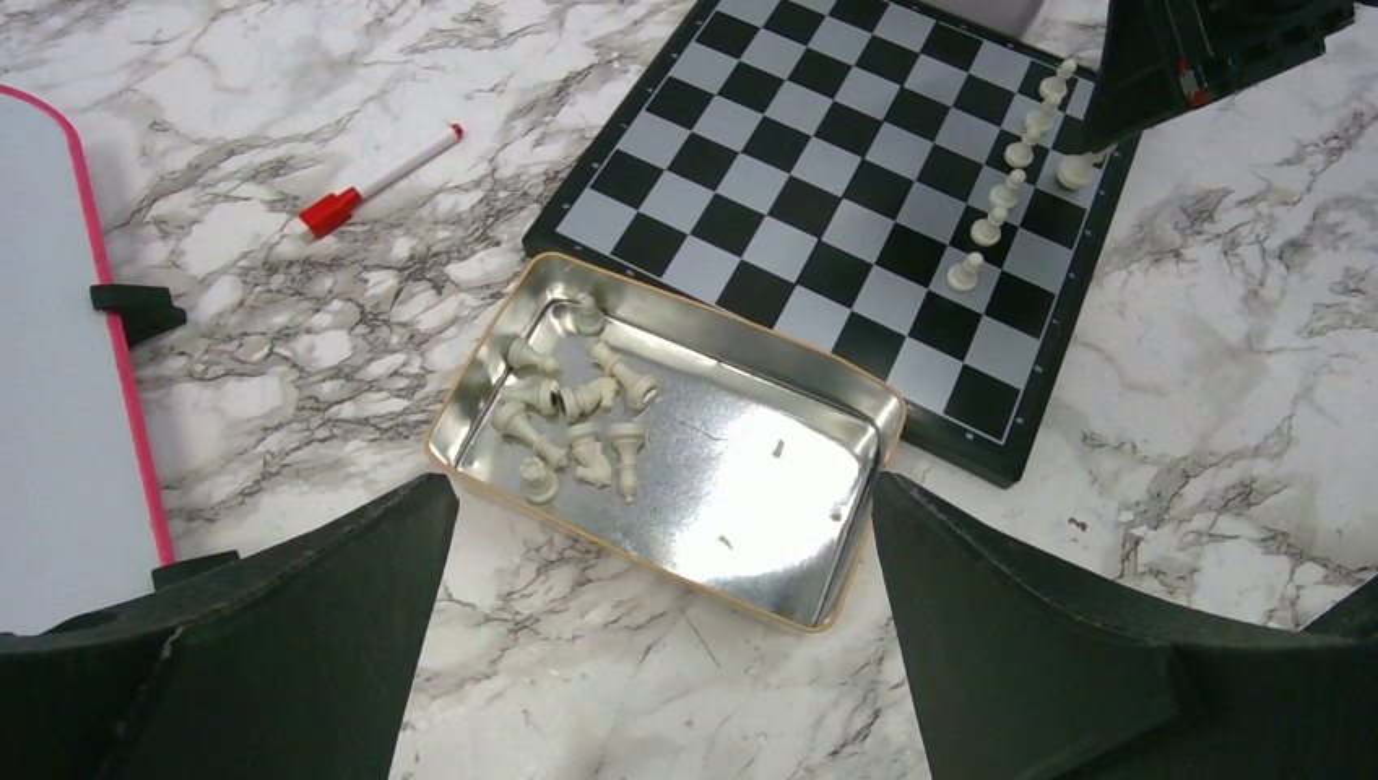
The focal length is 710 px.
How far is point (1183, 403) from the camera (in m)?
0.38
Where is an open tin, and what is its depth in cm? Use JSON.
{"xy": [667, 441], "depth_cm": 35.4}
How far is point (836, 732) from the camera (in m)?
0.31
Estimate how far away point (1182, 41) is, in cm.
28.1
